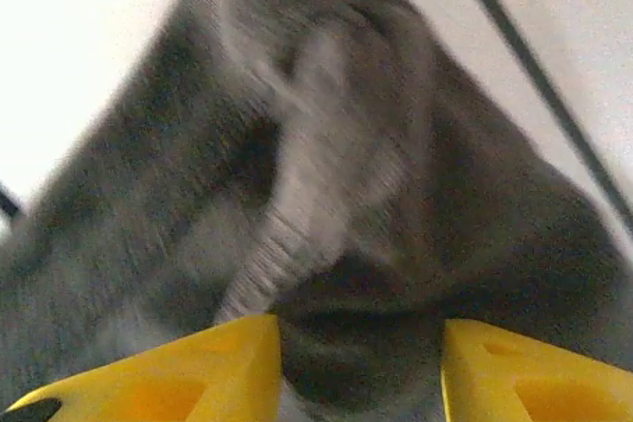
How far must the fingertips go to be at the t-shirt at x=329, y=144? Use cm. 3.5 cm from the fingertips.
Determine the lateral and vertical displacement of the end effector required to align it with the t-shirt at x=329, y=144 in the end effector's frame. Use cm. It's 0.5 cm to the left and 3.2 cm up in the gripper's frame.
